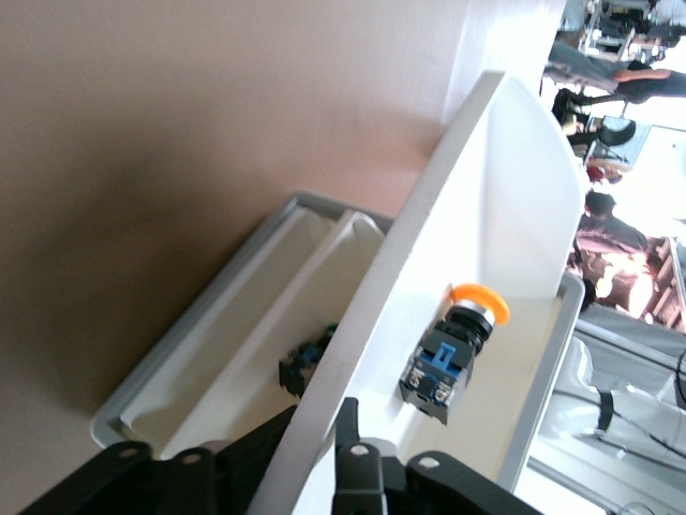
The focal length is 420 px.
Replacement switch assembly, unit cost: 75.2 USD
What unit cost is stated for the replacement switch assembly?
The stated unit cost is 75.2 USD.

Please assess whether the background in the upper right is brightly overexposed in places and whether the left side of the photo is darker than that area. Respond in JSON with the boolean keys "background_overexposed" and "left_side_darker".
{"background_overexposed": true, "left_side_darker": true}

Are the camera and the spot at pixel x=406, y=276 more than 370 mm apart?
no

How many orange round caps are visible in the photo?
One orange cap

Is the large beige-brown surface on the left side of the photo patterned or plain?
Plain, without a pattern

Estimate the distance that separates the drawer wall located at x=370, y=318 and the spot at pixel x=506, y=94.
approximately 166 mm

